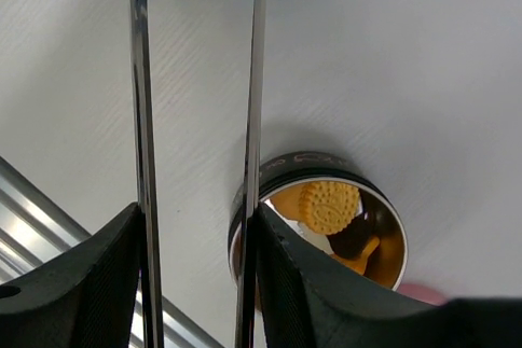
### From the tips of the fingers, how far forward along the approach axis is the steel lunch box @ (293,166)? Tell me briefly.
Approx. 0.096 metres.

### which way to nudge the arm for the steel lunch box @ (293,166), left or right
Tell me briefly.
Easy: right.

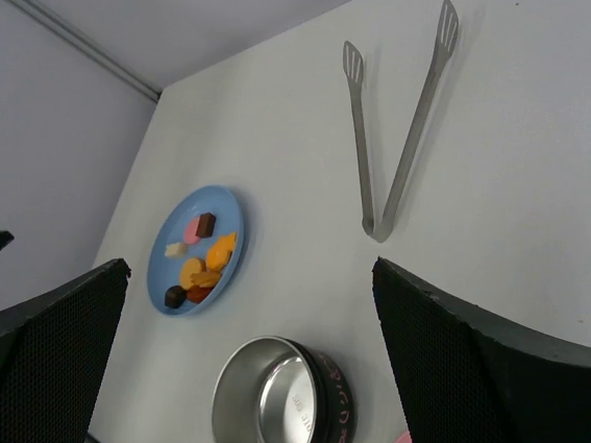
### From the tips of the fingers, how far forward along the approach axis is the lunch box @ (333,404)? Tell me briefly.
Approx. 0.009 metres.

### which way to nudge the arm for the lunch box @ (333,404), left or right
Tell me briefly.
Easy: right.

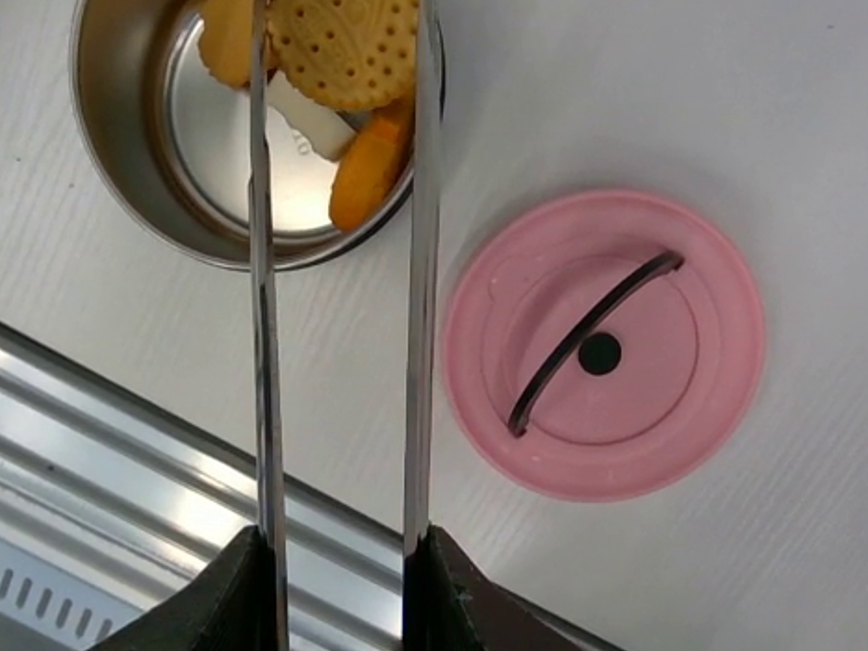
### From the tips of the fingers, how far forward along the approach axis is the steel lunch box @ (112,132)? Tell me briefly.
Approx. 0.160 metres.

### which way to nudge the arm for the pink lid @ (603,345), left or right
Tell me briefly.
Easy: right.

